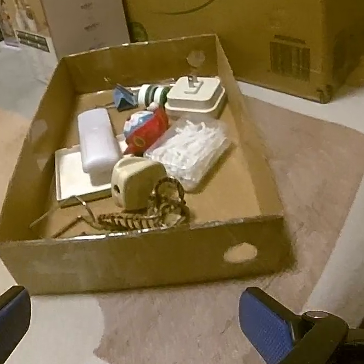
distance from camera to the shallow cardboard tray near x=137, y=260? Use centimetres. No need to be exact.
approximately 30cm
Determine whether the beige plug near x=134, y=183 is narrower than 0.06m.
yes
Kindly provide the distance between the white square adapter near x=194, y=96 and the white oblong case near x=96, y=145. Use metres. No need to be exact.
approximately 0.13m
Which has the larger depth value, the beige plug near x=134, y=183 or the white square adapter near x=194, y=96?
the white square adapter
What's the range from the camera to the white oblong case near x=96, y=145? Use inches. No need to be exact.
approximately 17in
